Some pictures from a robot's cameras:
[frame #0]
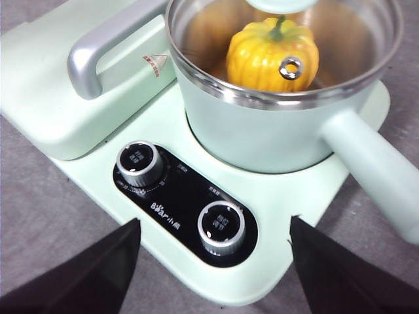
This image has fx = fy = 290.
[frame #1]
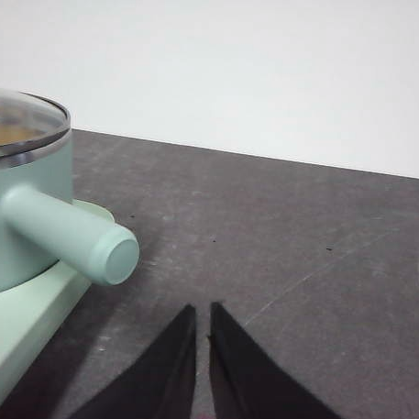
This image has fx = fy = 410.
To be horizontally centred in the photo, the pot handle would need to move right.
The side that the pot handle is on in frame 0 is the right.
